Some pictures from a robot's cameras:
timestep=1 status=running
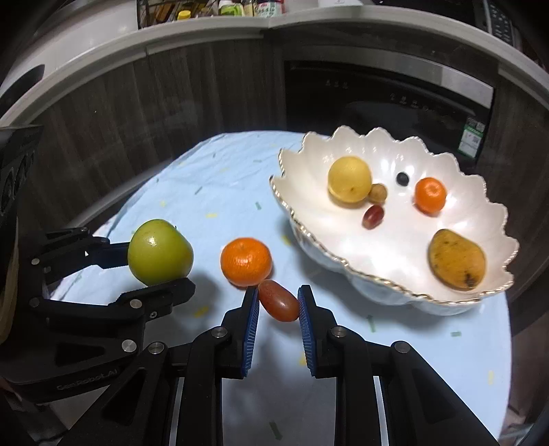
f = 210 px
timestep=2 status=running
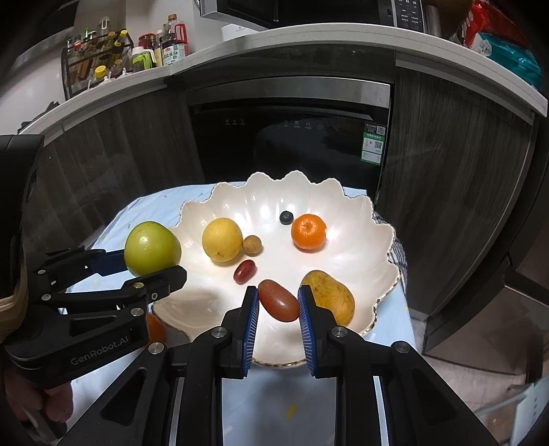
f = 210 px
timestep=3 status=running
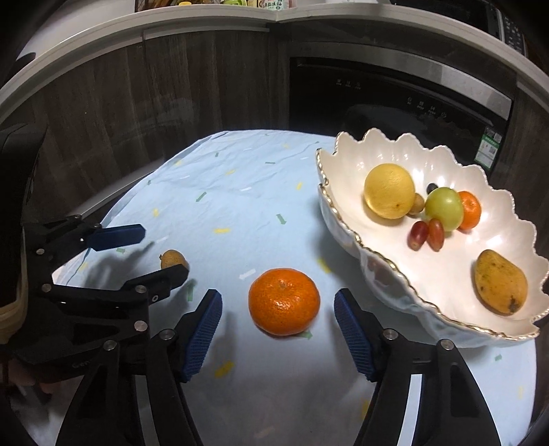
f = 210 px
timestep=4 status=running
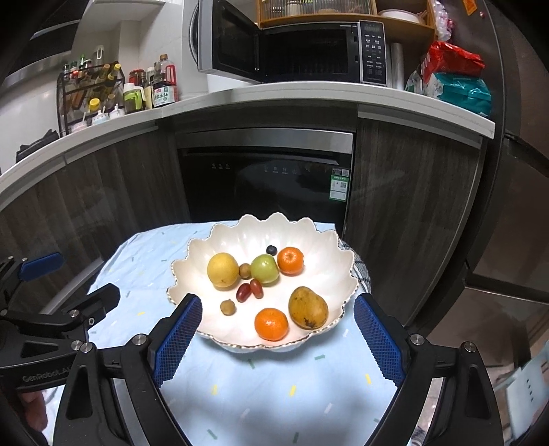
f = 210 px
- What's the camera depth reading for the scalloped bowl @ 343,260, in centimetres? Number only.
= 32.5
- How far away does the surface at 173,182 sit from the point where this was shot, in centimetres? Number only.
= 73.7
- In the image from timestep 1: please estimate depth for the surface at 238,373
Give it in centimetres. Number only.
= 6.6
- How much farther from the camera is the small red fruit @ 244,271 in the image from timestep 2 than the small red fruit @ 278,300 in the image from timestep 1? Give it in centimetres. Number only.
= 13.6
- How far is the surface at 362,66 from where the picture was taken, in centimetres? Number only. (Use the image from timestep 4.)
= 44.7
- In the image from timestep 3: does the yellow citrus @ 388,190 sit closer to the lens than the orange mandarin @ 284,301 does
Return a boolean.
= false
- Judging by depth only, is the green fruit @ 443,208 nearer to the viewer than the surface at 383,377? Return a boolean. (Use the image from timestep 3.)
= false
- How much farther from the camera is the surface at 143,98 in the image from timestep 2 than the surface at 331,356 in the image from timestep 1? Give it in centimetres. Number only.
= 37.4
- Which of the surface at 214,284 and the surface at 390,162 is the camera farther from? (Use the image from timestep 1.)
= surface at 390,162
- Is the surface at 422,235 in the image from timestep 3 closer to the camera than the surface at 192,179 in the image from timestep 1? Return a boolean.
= true
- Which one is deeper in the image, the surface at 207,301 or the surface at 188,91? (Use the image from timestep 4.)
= surface at 188,91
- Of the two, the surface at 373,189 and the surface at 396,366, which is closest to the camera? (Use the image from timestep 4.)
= surface at 396,366
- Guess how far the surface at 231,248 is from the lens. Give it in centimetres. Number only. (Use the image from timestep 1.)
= 18.0
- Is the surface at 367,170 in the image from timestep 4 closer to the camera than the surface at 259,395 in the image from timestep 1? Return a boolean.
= false
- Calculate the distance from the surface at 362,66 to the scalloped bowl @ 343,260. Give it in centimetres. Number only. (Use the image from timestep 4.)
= 58.9
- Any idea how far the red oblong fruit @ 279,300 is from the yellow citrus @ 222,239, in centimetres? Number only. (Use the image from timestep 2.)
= 15.7
